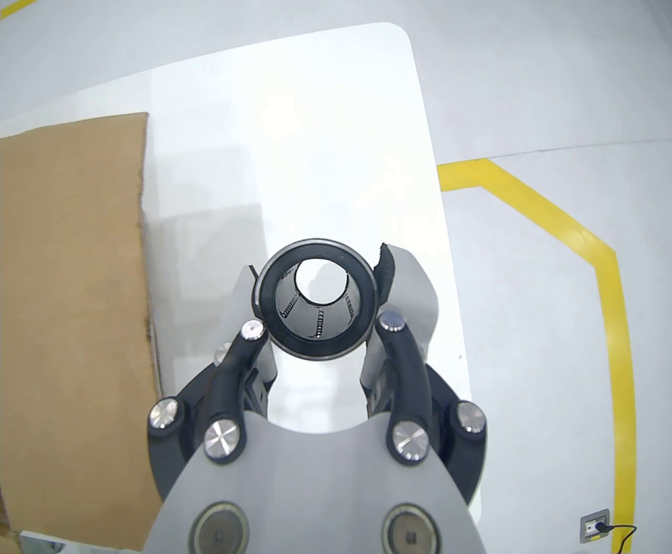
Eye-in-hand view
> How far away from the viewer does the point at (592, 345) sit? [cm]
78.2
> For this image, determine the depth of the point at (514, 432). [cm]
78.5
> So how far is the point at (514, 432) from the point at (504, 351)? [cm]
27.8
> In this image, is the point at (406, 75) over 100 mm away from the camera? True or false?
true
